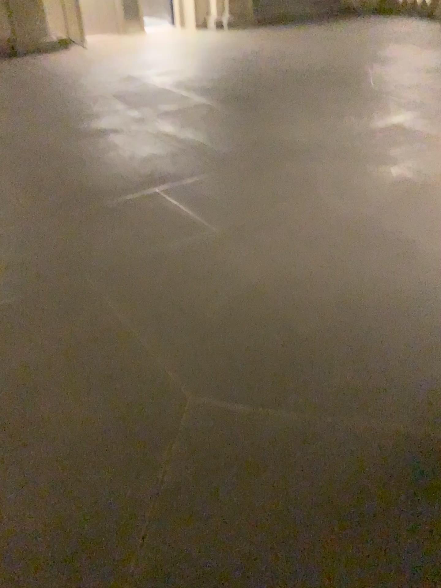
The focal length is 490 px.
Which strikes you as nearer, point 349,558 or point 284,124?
point 349,558

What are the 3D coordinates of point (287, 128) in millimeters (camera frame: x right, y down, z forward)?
(589, -1386, 4273)

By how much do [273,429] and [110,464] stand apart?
523 mm

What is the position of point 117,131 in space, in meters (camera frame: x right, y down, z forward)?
(-0.92, -1.40, 4.39)

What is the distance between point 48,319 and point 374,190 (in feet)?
7.00

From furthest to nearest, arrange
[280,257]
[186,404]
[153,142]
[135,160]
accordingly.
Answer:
[153,142]
[135,160]
[280,257]
[186,404]

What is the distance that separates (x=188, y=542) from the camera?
1.29 m

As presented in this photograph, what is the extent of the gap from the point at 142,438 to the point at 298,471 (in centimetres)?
50

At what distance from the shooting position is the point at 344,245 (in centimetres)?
256

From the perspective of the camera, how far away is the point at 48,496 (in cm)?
142

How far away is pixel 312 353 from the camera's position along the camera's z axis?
189 cm

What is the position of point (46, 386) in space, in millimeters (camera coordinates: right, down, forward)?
(-635, 359, 1793)

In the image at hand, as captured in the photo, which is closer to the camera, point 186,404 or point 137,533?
point 137,533

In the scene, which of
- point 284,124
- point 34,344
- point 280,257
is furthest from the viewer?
point 284,124

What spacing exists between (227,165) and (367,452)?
253 centimetres

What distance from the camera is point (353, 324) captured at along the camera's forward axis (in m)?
2.03

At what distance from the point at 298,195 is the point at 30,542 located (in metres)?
2.41

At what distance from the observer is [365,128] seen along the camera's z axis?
165 inches

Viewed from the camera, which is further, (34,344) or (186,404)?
(34,344)

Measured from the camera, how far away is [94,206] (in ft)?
10.0

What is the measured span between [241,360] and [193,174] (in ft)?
6.32

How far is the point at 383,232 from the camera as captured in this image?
2.67 metres

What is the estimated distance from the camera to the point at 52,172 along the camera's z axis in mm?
3586
